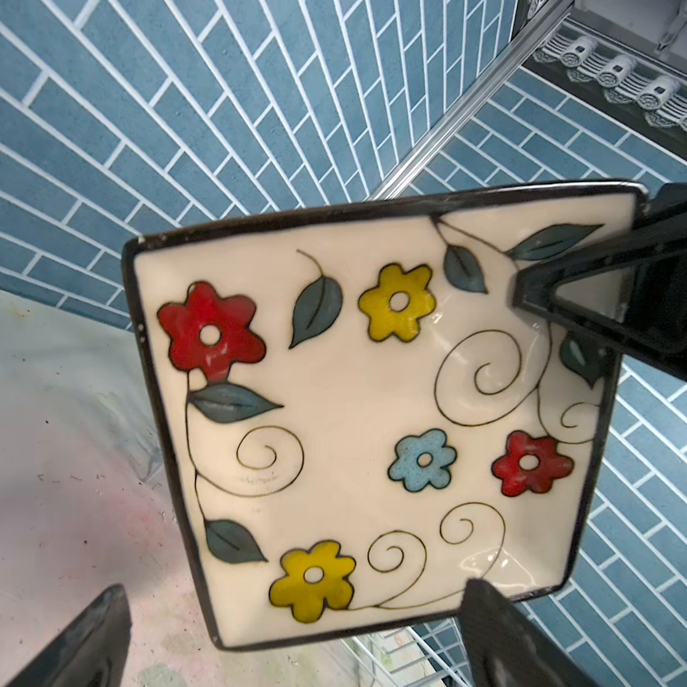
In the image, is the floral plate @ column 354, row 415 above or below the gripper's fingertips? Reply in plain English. The floral plate @ column 354, row 415 appears above the gripper's fingertips in the image.
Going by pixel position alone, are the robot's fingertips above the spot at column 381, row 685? Yes.
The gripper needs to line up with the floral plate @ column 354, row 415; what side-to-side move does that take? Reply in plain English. For the fingers to line up with the floral plate @ column 354, row 415, the hand should shift 0.028 metres to the right.
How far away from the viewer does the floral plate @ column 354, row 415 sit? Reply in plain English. Seen from the camera, the floral plate @ column 354, row 415 lies at a depth of 0.168 metres.
